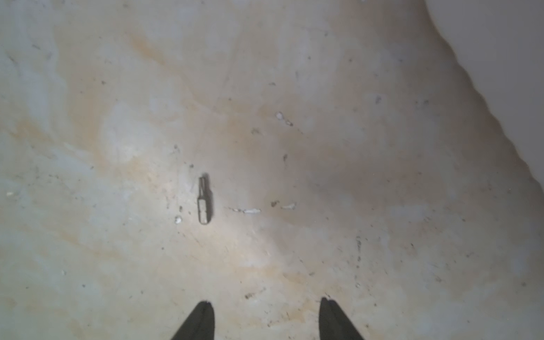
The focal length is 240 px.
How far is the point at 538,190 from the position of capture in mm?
145

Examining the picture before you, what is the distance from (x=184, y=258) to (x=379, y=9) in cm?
16.5

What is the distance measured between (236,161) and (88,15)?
9.4cm

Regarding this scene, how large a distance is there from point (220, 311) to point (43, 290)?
11.0 centimetres

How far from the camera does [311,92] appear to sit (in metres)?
0.12

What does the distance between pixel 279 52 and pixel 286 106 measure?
0.96 inches

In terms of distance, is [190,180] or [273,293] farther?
[273,293]

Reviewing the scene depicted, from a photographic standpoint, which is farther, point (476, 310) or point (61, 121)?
point (476, 310)

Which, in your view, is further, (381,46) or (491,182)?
(491,182)

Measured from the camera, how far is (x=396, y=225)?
0.15 m

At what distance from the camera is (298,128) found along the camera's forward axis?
128 millimetres

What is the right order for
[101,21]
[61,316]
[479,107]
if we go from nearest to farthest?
[101,21] → [479,107] → [61,316]

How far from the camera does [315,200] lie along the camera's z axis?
0.456 ft

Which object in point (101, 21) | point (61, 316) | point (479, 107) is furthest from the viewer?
point (61, 316)

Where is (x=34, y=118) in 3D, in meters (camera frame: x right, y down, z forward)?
(-0.122, -0.025, 0.118)

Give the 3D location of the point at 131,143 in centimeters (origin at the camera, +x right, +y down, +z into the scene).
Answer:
(-7.5, -1.3, 12.4)

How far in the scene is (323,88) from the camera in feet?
0.40

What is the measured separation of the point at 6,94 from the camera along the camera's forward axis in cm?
11.4

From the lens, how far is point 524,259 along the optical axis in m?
0.16

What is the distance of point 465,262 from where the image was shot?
156 mm

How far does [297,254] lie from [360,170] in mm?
61

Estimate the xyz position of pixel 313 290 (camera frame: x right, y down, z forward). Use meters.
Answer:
(0.027, 0.074, 0.156)

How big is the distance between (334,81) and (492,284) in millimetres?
169
